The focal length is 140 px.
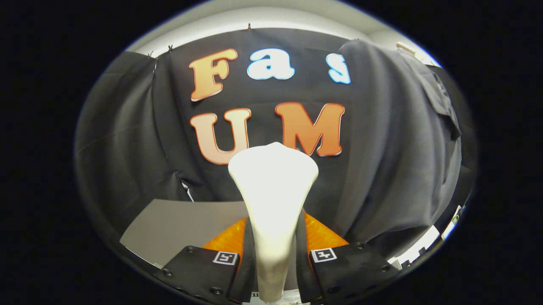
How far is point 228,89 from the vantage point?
635 mm

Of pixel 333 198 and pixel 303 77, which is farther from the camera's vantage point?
pixel 333 198

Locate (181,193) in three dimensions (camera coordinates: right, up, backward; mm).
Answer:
(-662, -290, -790)

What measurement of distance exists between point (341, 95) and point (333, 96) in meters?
0.057

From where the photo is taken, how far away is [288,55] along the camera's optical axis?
1.877ft

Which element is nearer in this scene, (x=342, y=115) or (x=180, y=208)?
(x=180, y=208)

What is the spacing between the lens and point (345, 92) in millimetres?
649

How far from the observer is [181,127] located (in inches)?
27.85

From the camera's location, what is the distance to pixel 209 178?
0.846 m

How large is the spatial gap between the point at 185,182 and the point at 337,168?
1007 mm

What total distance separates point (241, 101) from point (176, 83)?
1.635 ft

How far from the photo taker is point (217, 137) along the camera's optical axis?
73.9 centimetres

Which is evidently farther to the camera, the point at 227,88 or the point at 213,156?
the point at 213,156

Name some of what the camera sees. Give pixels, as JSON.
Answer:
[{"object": "black booth wall", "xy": [127, 140]}, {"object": "dark grey garment", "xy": [398, 140]}, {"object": "white garment steamer", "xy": [273, 199]}, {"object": "grey tabletop", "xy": [178, 228]}]

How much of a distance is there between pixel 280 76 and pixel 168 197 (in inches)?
42.40

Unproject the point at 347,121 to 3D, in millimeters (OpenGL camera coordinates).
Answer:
(412, 242, -697)

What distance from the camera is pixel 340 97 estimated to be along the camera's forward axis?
659mm

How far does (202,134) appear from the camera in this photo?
2.386 ft
